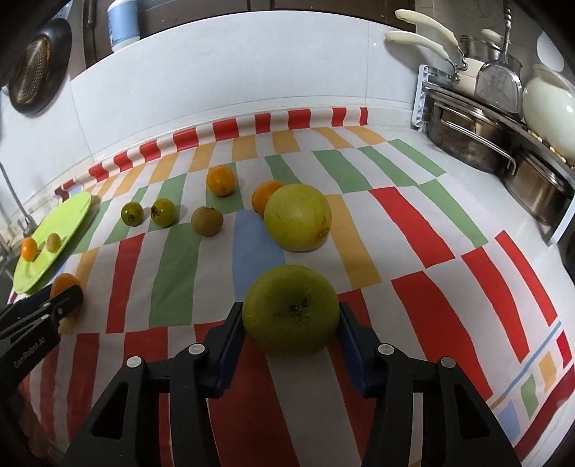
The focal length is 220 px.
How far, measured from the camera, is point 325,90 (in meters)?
0.346

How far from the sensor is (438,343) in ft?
0.368

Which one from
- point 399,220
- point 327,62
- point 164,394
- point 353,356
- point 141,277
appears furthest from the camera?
point 327,62

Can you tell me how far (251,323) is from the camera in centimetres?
9.2

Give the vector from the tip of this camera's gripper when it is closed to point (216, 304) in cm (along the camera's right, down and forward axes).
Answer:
(-5.2, 0.2, 1.3)

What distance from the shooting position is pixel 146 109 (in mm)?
280

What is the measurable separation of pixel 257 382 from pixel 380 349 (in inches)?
2.89

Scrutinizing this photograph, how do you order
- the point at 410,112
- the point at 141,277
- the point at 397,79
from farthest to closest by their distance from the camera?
1. the point at 410,112
2. the point at 397,79
3. the point at 141,277

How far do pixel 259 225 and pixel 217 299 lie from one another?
78 mm

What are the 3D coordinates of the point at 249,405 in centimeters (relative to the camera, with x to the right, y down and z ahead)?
(-2.2, 8.7, 9.7)

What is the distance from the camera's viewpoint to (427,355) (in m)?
0.108

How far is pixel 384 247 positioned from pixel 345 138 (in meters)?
0.248

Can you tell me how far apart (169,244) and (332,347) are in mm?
163

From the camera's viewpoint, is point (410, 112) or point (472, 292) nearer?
point (472, 292)

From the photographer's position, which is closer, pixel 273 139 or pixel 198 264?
pixel 198 264

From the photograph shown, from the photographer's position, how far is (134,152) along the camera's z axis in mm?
308

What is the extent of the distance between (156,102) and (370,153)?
379 millimetres

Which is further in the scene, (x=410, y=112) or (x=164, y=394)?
(x=410, y=112)

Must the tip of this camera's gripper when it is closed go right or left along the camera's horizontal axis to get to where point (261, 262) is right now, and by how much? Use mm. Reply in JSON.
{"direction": "left", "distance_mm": 24}

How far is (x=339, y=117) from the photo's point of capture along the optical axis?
0.370 meters

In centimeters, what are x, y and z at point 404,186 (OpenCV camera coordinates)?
(13.5, -7.3, 23.3)

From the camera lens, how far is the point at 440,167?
23.9cm

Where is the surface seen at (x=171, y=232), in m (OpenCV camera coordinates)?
(-0.118, -0.015, 0.195)

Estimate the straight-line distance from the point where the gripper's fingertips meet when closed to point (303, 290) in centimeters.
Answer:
3.8

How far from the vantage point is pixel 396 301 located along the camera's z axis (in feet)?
0.449

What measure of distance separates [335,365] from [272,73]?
1.397ft

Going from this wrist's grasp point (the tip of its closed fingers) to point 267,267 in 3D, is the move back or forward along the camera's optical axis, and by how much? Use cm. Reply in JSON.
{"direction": "forward", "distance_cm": 3.3}
